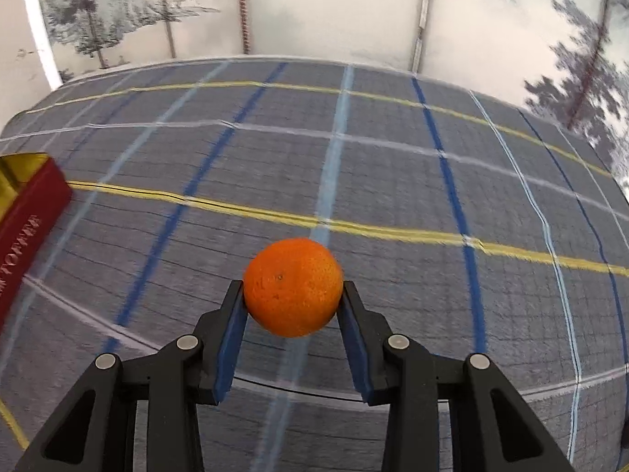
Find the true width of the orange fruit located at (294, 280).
around 3.8 cm
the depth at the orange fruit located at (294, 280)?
around 9.9 cm
